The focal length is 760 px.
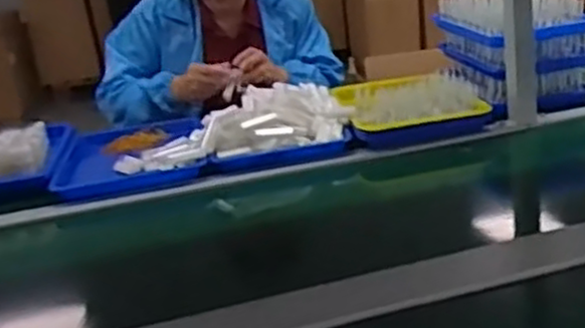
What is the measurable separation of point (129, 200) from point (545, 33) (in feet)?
2.587

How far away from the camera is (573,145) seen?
1.340m

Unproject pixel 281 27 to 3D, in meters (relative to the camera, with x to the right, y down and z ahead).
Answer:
(-0.021, -0.300, 1.670)

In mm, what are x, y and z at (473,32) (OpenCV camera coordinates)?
(367, -266, 1491)

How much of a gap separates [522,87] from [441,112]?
0.496 feet

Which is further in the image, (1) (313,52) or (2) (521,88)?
(1) (313,52)

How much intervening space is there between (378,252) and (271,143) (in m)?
0.342

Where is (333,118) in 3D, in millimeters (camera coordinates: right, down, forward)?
(72, -79, 1321)

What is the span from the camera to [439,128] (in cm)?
130.7

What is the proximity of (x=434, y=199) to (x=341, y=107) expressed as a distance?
245 millimetres

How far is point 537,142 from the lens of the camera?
1.314m

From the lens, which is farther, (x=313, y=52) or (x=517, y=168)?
(x=313, y=52)

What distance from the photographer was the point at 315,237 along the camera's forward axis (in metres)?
1.429

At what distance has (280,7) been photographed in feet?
5.451

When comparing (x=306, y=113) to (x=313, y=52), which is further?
(x=313, y=52)

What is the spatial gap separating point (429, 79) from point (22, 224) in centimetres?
71.6

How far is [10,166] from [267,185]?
39.4 cm

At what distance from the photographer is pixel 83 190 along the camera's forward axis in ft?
4.080

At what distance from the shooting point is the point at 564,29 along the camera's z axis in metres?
1.364

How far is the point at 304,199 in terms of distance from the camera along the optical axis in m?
1.362

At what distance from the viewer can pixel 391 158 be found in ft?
4.352
